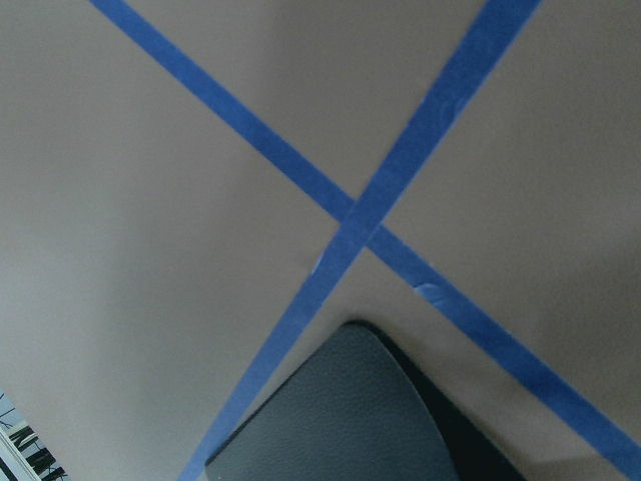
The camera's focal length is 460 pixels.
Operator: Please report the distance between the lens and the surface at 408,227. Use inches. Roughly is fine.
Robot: 6 inches
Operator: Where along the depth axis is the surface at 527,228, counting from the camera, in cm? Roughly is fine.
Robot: 12 centimetres
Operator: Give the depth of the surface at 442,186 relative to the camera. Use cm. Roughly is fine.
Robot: 13 centimetres
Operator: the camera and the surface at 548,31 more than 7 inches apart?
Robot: No
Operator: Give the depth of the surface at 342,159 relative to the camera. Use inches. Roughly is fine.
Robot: 6 inches
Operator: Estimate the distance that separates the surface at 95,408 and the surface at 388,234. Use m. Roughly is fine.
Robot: 0.26 metres
